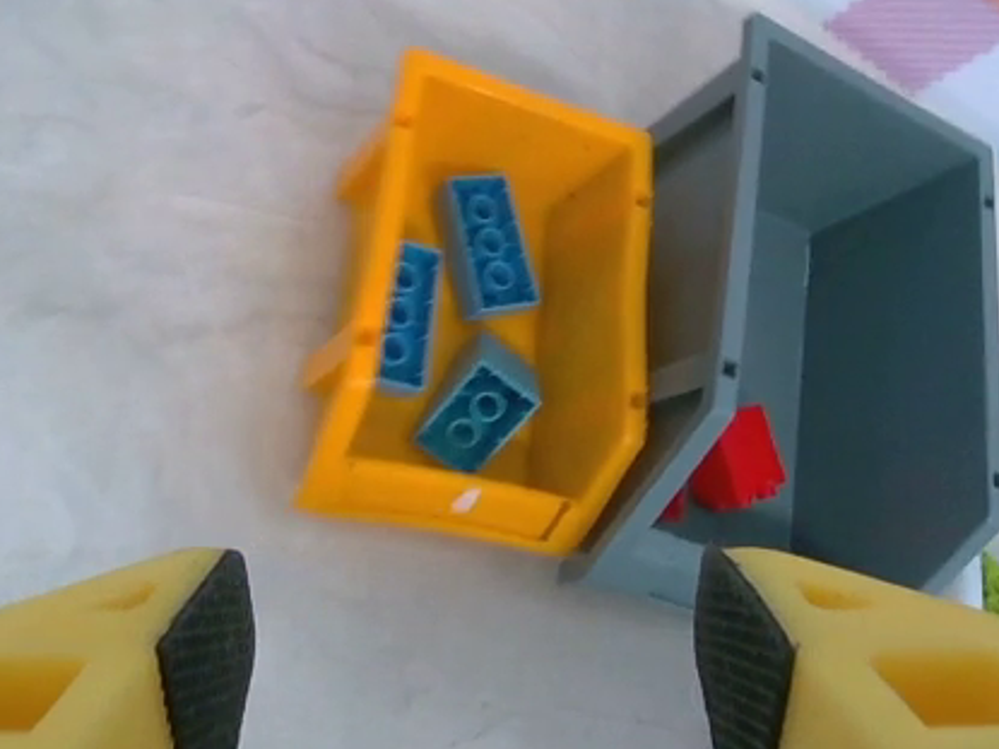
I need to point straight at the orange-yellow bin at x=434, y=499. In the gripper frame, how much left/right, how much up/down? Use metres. left: 0.013, down: 0.175
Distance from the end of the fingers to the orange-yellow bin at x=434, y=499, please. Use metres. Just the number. 0.276
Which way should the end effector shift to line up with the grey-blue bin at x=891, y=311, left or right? right
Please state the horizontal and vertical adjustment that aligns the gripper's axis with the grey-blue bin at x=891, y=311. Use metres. right: 0.214, down: 0.167
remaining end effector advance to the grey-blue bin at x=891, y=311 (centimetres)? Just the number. 34.2
